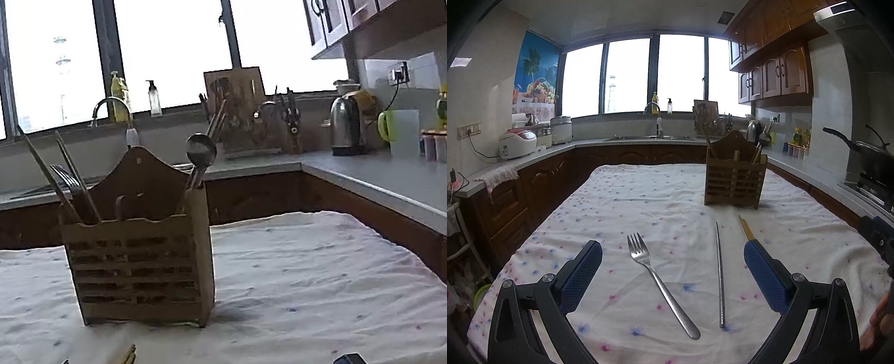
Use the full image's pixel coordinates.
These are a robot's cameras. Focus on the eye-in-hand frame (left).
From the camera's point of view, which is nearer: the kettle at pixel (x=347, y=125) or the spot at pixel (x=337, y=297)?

The spot at pixel (x=337, y=297).

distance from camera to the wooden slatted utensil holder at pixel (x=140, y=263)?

39.7 cm.

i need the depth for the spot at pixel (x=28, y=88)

212.7 cm.

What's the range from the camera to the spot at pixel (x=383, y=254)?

52.5 cm.

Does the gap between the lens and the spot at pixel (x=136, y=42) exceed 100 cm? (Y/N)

Y.

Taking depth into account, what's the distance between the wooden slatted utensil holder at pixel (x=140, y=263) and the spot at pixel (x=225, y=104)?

146.2 cm.

